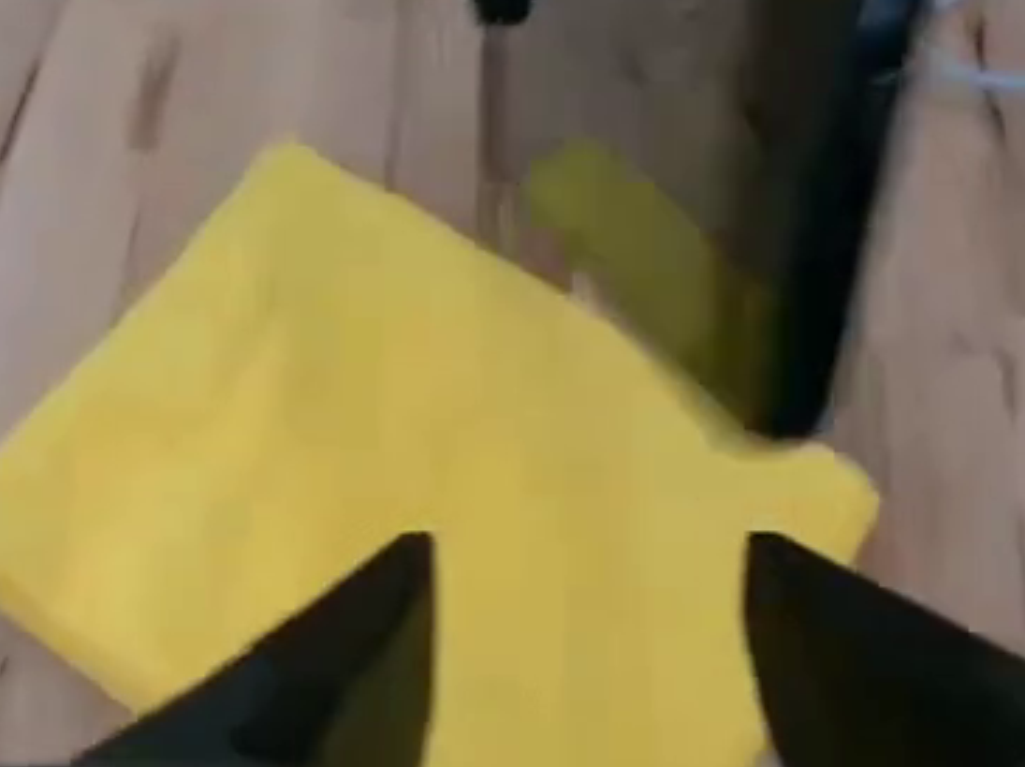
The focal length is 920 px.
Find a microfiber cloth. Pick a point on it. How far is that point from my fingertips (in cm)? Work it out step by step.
Where the fingertips would meet: pixel (607, 577), depth ≈ 10.9 cm
Microfiber cloth: pixel (346, 391), depth ≈ 24.6 cm
Forward = object depth - fingertip depth = 24.6 - 10.9 = 13.7 cm
Right of the fingertips ≈ -5.7 cm
Down from the fingertips ≈ -2.7 cm
Straight-line distance = √(forward² + right² + down²) = √(13.7² + (-5.7)² + (-2.7)²) = 15.1 cm
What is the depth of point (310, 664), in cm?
7.0
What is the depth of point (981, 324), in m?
0.278
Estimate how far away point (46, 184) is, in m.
0.285
